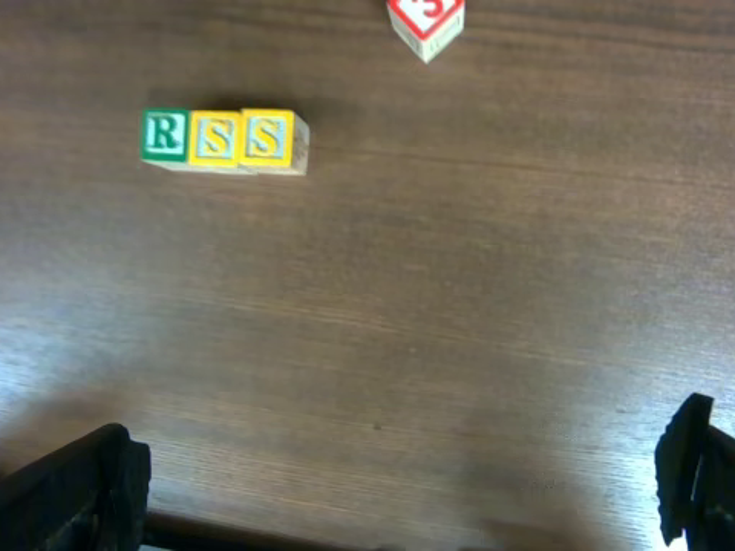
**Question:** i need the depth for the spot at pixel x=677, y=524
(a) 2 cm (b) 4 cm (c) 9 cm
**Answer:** c

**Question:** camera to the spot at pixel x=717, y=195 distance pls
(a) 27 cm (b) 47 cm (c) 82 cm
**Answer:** a

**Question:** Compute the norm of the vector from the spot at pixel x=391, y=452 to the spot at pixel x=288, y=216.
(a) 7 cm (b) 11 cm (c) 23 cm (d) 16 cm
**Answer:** d

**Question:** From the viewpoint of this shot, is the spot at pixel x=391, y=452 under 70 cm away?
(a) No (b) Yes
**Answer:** b

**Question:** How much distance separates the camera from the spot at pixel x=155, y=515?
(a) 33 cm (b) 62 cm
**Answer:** a

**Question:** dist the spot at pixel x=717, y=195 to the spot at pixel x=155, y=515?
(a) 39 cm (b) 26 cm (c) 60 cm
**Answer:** a

